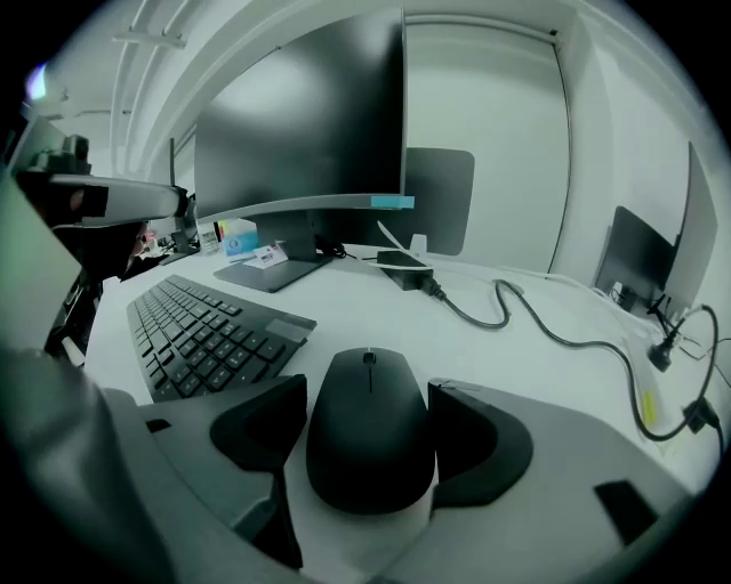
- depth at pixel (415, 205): 353 mm.
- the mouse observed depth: 90 mm.
